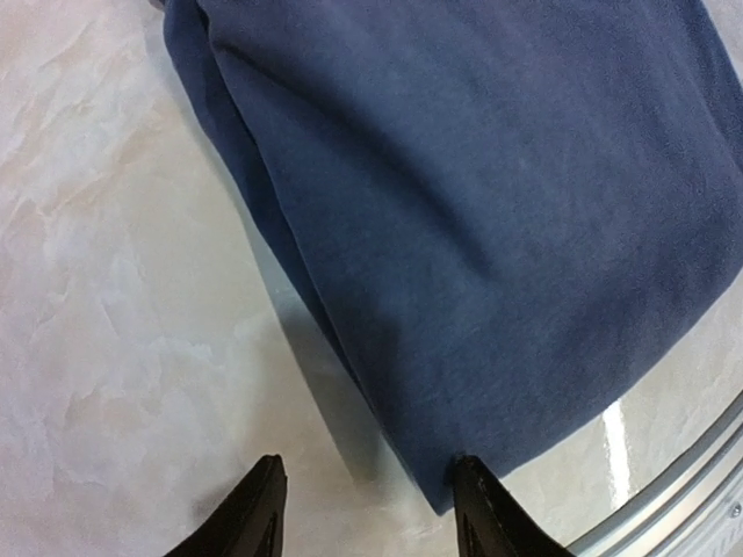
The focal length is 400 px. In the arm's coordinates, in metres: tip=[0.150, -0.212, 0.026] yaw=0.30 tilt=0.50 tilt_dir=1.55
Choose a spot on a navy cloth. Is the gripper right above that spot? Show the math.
Navy cloth: at (491, 188)
Spot straight below the gripper: (357, 443)
Gap right in the picture ≈ 0.038 m
Gap up in the picture ≈ 0.078 m
Picture right, in the arm's axes = (cos(yaw), sin(yaw)) = (cos(0.30), sin(0.30)) = (0.955, 0.296)
Picture up, in the arm's axes = (-sin(yaw), cos(yaw)) = (-0.296, 0.955)
Move = gap right × picture right + gap up × picture up = 0.038 × (0.955, 0.296) + 0.078 × (-0.296, 0.955) = (0.013, 0.086) m
Target = tip + move = (0.150, -0.212) + (0.013, 0.086) = (0.163, -0.126) m
Distance to move = √(0.013² + 0.086²) = 0.087 m
Lined up (within 0.02 m)? 0.087 ≥ 0.02, so no
